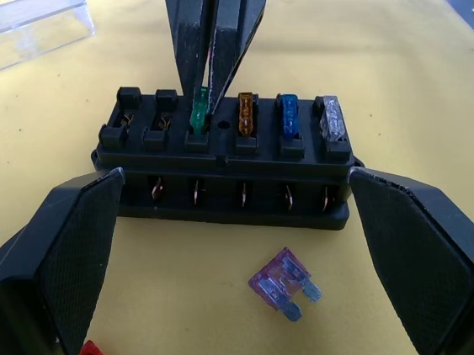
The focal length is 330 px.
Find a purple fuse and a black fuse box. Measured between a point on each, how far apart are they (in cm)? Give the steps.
Purple fuse: pixel (283, 283), depth ≈ 11.1 cm
Black fuse box: pixel (221, 191), depth ≈ 12.4 cm
Gap across the image ≈ 3.6 cm
Depth gap = 12.4 − 11.1 = 1.3 cm
Distance = √(gap across the image² + depth gap²) = √(3.6² + 1.3²) = 3.8 cm
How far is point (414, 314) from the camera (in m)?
0.07
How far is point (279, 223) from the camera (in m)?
0.12
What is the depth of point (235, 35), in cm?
11.0
